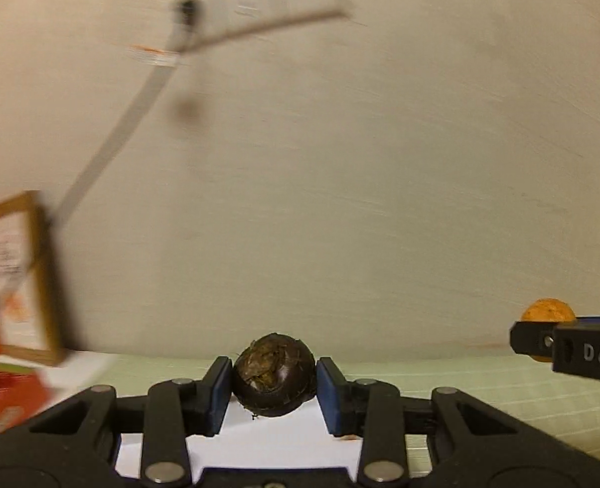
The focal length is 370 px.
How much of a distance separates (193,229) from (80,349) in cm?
40.1

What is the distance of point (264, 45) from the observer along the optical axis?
45.7cm

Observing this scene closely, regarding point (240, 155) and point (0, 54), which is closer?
point (240, 155)

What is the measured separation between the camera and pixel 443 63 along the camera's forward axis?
1.361 ft

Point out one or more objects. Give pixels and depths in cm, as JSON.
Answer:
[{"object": "dark brown round fruit", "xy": [274, 373], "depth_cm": 13.0}, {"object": "white sheet", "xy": [274, 445], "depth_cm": 35.5}, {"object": "pale green checked tablecloth", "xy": [509, 388], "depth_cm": 37.9}, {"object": "orange fruit", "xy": [546, 311], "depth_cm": 18.2}]

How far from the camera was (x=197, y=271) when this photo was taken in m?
0.56

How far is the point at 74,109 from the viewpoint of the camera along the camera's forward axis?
53.9 cm

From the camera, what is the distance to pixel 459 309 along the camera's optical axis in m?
0.48

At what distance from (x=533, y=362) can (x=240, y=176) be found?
0.48m

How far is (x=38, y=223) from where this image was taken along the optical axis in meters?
0.57

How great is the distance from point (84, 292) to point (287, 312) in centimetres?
40.2

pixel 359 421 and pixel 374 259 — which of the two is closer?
pixel 359 421

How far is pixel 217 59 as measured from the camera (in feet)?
1.55

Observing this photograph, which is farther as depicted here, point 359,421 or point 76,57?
point 76,57

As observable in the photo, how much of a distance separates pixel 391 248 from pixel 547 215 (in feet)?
0.76

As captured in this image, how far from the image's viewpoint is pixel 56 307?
65.0cm

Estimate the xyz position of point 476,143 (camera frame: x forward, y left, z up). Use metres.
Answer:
(0.430, -0.228, 0.132)

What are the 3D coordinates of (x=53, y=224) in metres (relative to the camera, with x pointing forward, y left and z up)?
(0.603, 0.473, 0.047)
